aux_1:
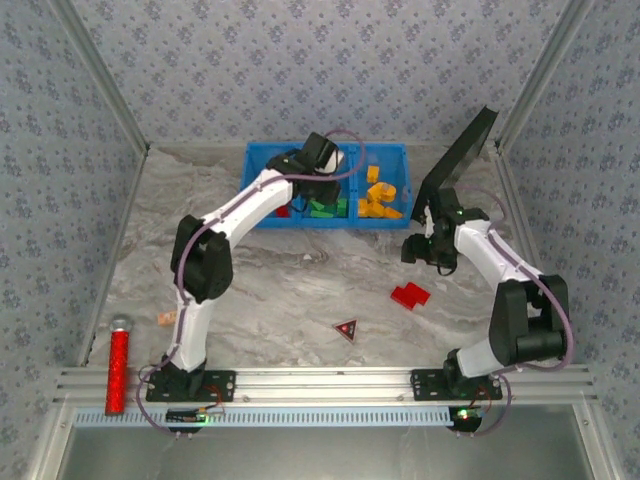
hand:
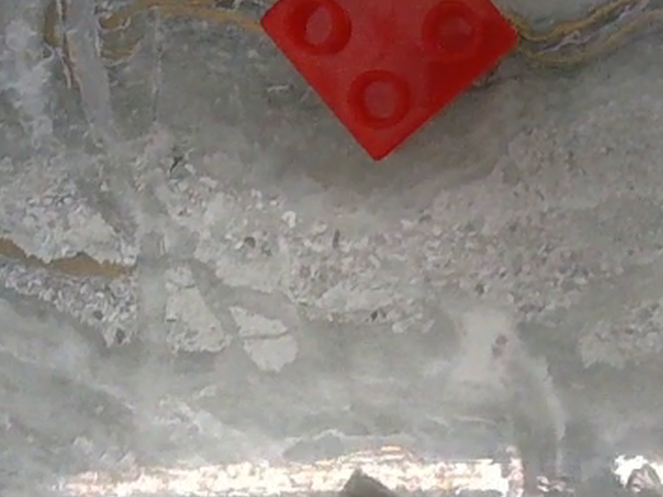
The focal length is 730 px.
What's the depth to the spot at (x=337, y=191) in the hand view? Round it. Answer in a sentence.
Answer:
It's about 15cm away.
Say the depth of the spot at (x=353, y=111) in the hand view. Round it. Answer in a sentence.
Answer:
It's about 12cm away.
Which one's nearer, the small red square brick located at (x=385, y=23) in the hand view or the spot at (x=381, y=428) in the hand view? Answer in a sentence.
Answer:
The small red square brick located at (x=385, y=23) in the hand view sits closer.
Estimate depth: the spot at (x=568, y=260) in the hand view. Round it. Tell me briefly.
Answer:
Depth: 14cm.
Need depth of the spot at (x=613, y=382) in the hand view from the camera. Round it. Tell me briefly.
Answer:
Approximately 15cm.
